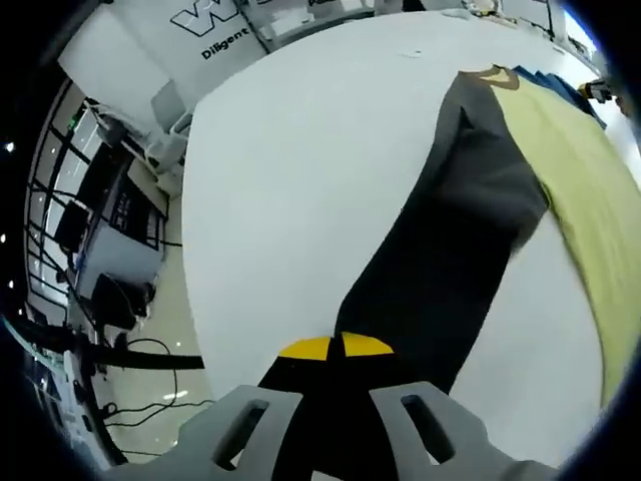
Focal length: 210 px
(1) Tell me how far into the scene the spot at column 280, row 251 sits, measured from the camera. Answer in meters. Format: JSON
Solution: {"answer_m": 0.172}
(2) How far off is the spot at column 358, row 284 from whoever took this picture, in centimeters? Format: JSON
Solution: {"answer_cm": 13.4}
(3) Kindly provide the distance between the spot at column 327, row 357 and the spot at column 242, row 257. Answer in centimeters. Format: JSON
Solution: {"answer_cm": 13.2}
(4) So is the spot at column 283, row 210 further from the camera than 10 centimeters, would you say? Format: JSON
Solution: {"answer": true}
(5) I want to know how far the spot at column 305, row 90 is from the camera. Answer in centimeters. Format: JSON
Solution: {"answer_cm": 27.9}
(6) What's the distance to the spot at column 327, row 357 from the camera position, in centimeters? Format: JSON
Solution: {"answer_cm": 8.3}
